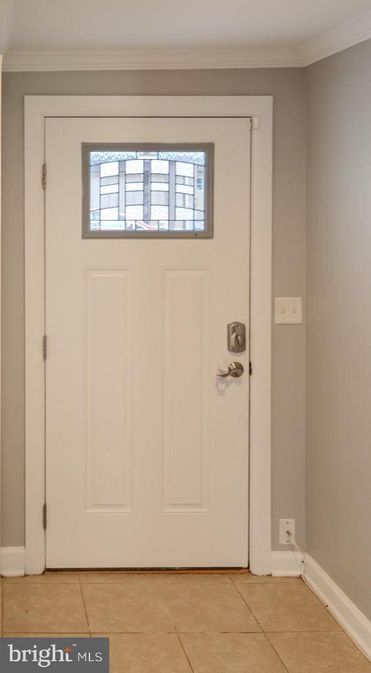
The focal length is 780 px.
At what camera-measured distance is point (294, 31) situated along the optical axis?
320cm

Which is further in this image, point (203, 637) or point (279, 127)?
point (279, 127)

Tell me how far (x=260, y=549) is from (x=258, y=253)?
53.3 inches

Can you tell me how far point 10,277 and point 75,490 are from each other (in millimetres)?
1016

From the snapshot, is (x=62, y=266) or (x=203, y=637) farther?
(x=62, y=266)

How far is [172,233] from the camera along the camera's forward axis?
138 inches

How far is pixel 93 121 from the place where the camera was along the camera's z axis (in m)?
3.48

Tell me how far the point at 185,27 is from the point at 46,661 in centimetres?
243

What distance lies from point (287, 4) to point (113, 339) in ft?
5.17

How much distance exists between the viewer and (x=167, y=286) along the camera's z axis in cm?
354

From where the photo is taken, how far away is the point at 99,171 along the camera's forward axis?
11.5 feet

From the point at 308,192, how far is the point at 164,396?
1.13m

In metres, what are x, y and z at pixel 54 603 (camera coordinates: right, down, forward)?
(-0.54, 1.11, 3.21)

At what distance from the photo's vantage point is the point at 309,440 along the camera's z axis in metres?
3.52

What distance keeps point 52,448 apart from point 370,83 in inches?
80.6

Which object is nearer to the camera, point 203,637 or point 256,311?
point 203,637

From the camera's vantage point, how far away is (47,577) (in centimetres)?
351

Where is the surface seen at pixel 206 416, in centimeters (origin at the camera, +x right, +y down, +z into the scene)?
(9, 37, 356)

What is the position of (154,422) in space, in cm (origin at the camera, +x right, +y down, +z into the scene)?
(-14, 40, 355)

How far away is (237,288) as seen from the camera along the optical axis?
354 cm

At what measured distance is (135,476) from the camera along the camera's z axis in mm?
3559
